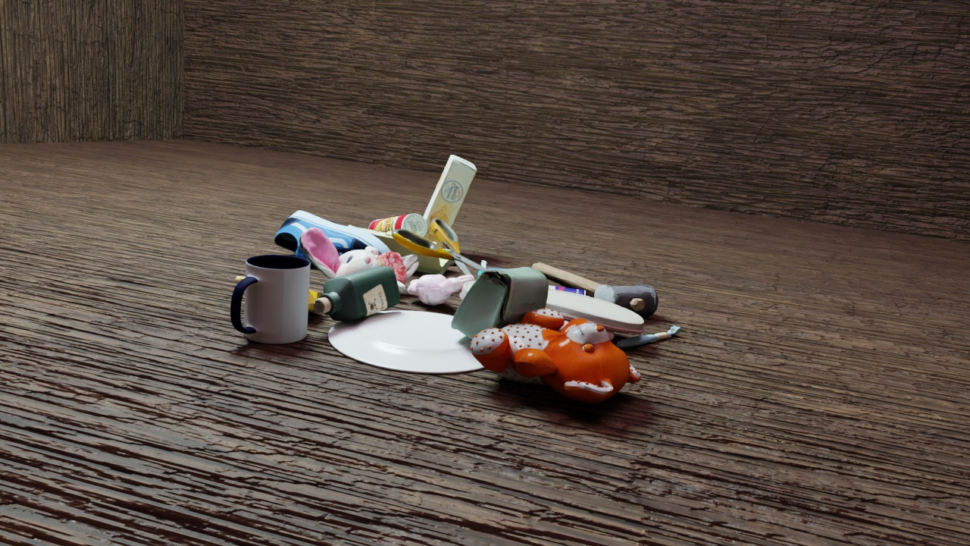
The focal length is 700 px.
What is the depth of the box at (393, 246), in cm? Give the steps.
Endpoints: (357, 229), (447, 269)
Real size ≈ 18.6 cm
Apparent size = sqrt((447 - 357)^2 + (269 - 229)^2) = 98 px
Distance = focal length * real size / apparent size = 700 * 18.6 / 98 = 132.9 cm
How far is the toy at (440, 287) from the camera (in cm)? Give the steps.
Endpoints: (411, 280), (473, 280)
Real size ≈ 9.7 cm
Apparent size = 473 - 411 = 62 px
Distance = focal length * real size / apparent size = 700 * 9.7 / 62 = 109.5 cm
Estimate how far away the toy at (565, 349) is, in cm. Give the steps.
Endpoints: (480, 331), (638, 381)
Real size ≈ 19.3 cm
Apparent size = sqrt((638 - 480)^2 + (381 - 331)^2) = 166 px
Distance = focal length * real size / apparent size = 700 * 19.3 / 166 = 81.4 cm
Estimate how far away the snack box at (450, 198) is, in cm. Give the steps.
Endpoints: (465, 159), (430, 238)
Real size ≈ 17.8 cm
Apparent size = sqrt((465 - 430)^2 + (238 - 159)^2) = 86 px
Distance = focal length * real size / apparent size = 700 * 17.8 / 86 = 144.9 cm
